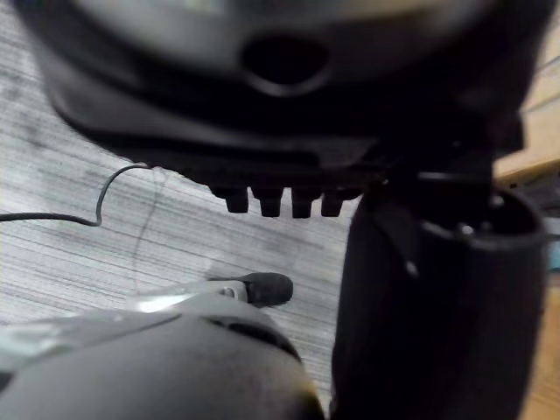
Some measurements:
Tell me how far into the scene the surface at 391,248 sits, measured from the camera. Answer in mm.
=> Around 63 mm.
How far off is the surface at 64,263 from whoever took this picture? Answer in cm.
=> I'd estimate 56.0 cm.
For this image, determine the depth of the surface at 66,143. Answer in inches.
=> The camera is 21.5 in from the surface at 66,143.
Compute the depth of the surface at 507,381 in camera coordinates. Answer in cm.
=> Approximately 5.2 cm.
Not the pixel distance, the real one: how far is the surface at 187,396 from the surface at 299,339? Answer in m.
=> 0.631 m or so.
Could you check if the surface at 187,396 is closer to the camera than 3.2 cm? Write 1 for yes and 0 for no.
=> 0
